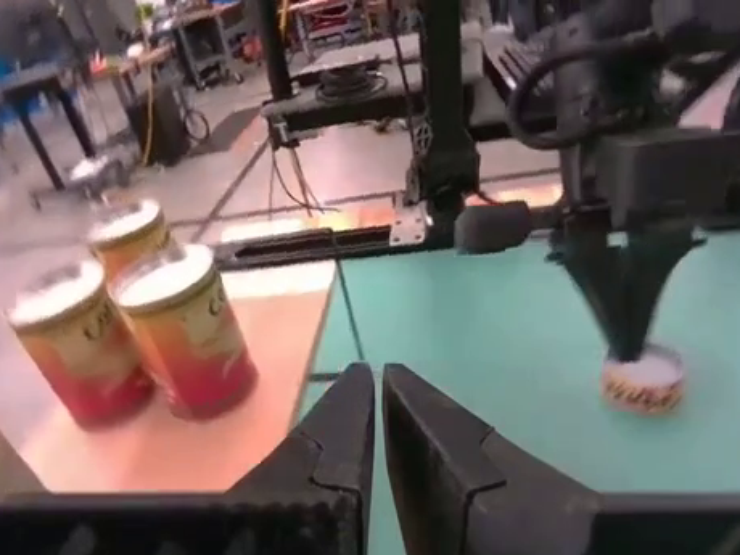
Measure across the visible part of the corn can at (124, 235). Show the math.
True size ≈ 6.1 cm
Endpoints: (94, 253), (163, 214)
Size in the image = √((163 − 94)² + (253 − 214)²) = 79 px
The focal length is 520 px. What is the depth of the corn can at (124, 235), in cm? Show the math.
Depth = focal length × true size ÷ size in the image = 520 × 6.1 ÷ 79 = 40.2 cm
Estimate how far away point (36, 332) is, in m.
0.315
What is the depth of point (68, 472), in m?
0.337
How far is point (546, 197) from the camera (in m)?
0.794
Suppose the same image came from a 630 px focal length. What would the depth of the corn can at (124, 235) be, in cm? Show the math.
Depth = focal length × true size ÷ size in the image = 630 × 6.1 ÷ 79 = 48.6 cm
